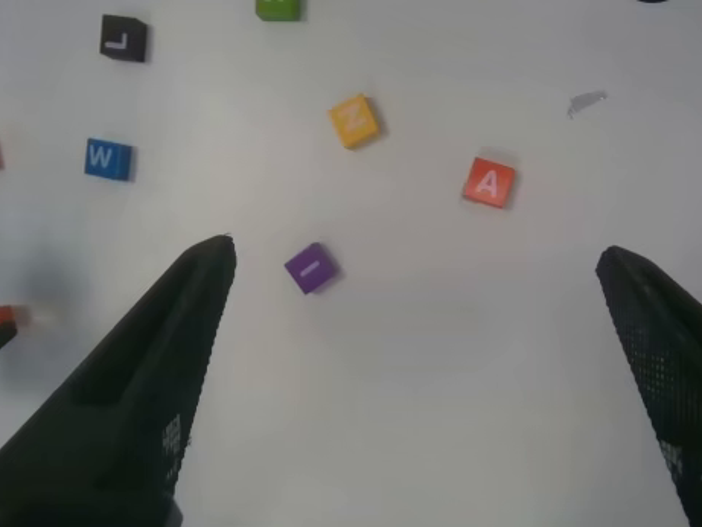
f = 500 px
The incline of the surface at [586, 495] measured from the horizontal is 0°.
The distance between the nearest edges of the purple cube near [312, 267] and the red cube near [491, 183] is 109mm.
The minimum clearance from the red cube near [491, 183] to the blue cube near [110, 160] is 268mm.
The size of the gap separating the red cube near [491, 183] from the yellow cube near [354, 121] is 73mm.
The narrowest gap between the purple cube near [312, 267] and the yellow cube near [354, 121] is 76mm.
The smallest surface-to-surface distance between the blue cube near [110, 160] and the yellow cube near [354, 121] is 168mm.
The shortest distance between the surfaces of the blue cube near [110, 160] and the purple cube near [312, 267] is 154mm.
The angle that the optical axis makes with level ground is 77°.
